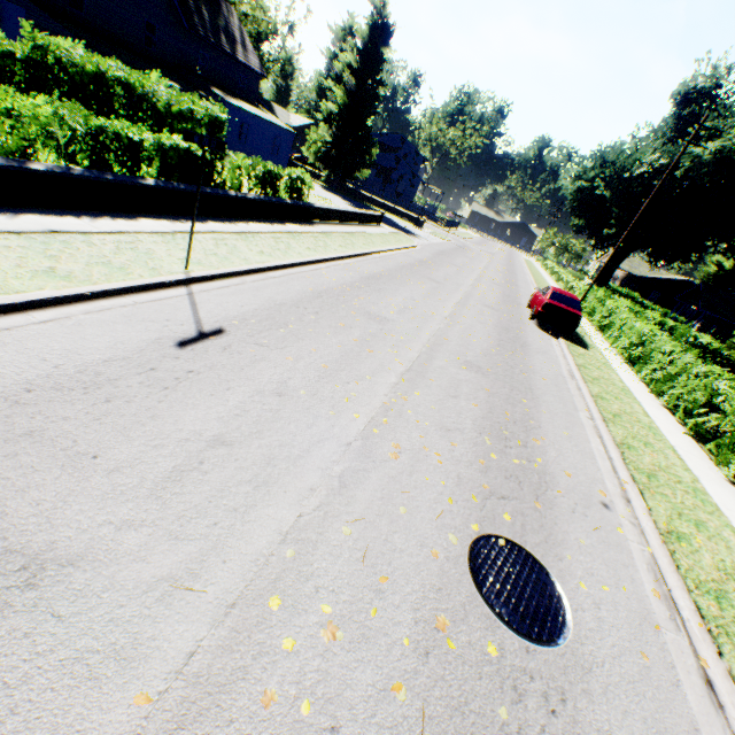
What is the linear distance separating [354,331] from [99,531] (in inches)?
231

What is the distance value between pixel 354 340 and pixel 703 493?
765 centimetres

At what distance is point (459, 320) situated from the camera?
1213cm

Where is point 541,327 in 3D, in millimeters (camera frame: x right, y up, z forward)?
(7804, 1777, 16484)

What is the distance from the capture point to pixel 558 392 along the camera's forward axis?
973 centimetres

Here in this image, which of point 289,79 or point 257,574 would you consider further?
point 289,79

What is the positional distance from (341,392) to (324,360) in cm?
92

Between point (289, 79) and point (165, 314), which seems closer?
point (165, 314)

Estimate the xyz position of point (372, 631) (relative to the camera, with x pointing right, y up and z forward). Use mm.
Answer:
(41, -2097, 2924)

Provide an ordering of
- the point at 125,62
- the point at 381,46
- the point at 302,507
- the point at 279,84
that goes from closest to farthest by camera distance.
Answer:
the point at 302,507
the point at 125,62
the point at 381,46
the point at 279,84

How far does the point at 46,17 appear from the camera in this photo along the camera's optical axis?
19594 mm

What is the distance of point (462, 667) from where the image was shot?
294cm

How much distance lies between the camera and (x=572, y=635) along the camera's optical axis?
3.58m

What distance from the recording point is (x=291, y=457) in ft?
13.7

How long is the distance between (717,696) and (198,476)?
549 cm

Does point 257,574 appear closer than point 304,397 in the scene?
Yes

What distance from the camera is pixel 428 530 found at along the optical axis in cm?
403

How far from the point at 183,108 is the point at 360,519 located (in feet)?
44.2

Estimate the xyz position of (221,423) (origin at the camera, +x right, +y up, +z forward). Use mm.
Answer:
(-1684, -641, 4227)

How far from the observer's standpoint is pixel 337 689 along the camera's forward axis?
99.1 inches

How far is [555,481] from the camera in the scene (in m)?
5.86

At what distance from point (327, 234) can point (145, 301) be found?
11063 mm

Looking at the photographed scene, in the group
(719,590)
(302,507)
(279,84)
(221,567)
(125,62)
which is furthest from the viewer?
(279,84)
